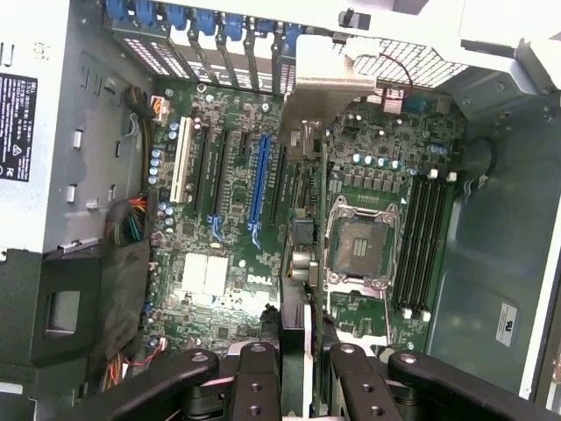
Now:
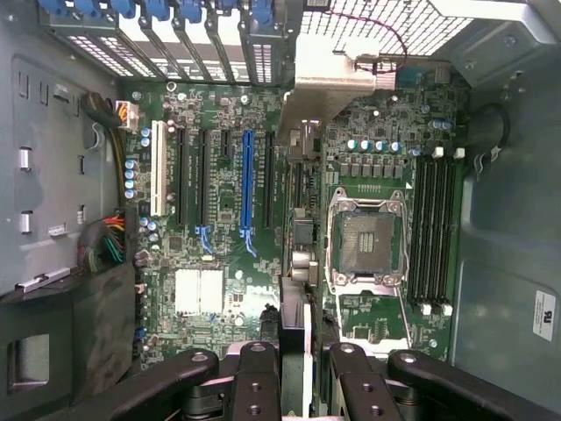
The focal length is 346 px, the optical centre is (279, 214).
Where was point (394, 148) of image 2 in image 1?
[394, 166]
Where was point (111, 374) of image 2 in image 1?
[121, 338]
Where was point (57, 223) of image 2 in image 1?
[93, 197]
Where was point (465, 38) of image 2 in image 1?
[464, 78]
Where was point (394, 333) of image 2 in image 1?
[376, 332]
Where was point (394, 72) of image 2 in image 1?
[401, 99]
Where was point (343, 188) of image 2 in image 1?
[344, 196]
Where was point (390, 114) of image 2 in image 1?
[394, 135]
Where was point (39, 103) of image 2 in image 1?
[93, 93]
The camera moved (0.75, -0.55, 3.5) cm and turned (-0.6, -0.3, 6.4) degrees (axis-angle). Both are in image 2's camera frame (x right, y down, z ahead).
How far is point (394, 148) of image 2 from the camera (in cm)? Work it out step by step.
Match in image 1: (394, 166)
Lens distortion: small
With the camera's turn undone = (394, 166) rotated by (0.6, 0.3, -6.4) degrees = (390, 150)
Shift in x = 390 - 394 = -4 px, too small to triangulate
Depth ≈ 32.0 cm
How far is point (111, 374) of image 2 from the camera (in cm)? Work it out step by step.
Match in image 1: (121, 338)
Lens distortion: small
With the camera's turn undone = (121, 338) rotated by (0.6, 0.3, -6.4) degrees = (138, 350)
Shift in x = 138 - 111 = 27 px
Pixels from centre = 138 - 279 = -141 px
Depth = (focal length · move right - pixels from centre · move ahead) / shift = (346 · 0.75 - (-141) · 3.5) / 27 = (259.5 - (-493.5)) / 27 = 753 / 27 = 27.9 cm
